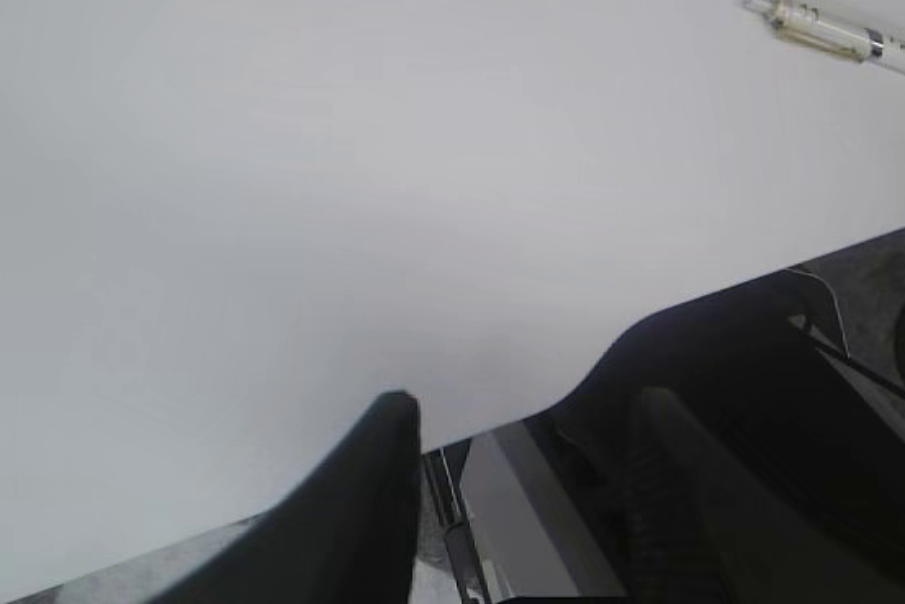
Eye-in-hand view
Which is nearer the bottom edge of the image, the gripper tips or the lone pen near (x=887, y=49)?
the gripper tips

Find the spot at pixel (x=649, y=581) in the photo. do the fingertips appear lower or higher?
higher

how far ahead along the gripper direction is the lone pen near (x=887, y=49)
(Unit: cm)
25

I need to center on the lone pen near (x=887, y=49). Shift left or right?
right

